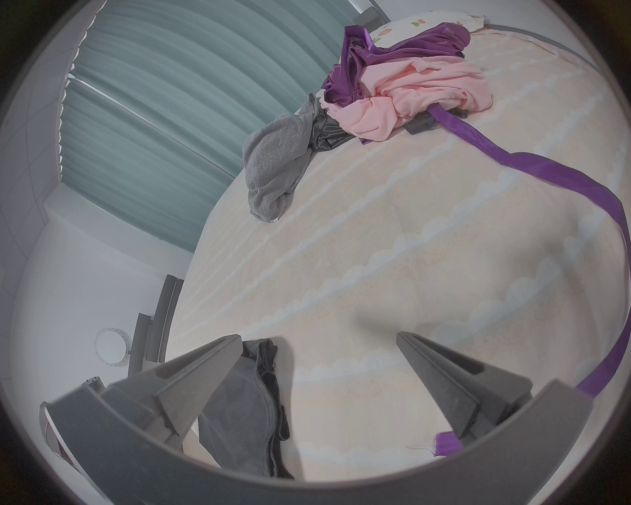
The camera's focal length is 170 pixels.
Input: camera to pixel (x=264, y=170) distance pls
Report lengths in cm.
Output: 29.3 centimeters
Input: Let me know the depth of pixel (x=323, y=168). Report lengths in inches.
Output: 11.2 inches
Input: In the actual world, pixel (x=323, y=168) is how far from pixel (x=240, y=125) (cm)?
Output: 135.8 centimeters
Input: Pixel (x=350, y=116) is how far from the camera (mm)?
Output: 206 millimeters
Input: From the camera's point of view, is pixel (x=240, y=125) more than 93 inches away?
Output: No
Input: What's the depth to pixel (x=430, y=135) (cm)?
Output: 15.3 centimeters
